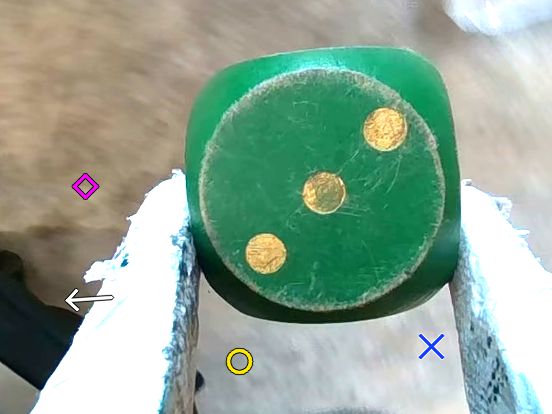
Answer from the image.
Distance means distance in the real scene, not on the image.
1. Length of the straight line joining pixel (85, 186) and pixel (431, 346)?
Straight line: 41 centimetres.
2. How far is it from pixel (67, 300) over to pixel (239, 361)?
Looks like 20 centimetres.
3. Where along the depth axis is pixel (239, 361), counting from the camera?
61 centimetres, roughly.
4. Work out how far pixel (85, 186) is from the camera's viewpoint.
About 57 centimetres.
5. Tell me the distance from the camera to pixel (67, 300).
Its depth is about 60 centimetres.
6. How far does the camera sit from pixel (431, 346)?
Close to 60 centimetres.
